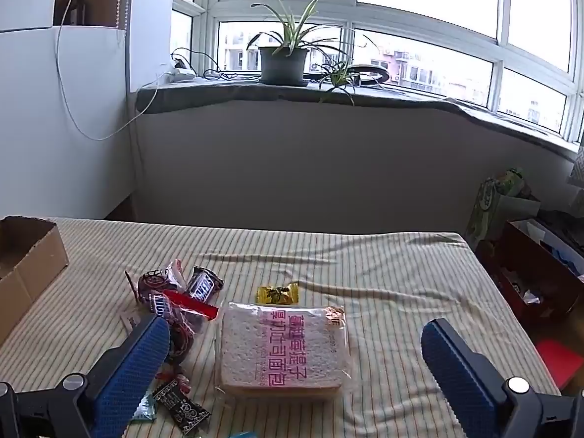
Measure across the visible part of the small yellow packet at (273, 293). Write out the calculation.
Real span ≈ 4.9 cm
Endpoints: (256, 293), (298, 293)
Span in pixels = 298 − 256 = 42 px
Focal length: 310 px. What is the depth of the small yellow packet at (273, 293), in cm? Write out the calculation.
Distance from the camera = focal length × real span ÷ span in pixels = 310 × 4.9 ÷ 42 = 36.2 cm
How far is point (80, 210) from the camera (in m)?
0.623
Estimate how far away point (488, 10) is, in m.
1.094
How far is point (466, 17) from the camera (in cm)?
115.1
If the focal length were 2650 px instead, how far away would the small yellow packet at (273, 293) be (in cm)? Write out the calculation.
Distance from the camera = focal length × real span ÷ span in pixels = 2650 × 4.9 ÷ 42 = 309.2 cm
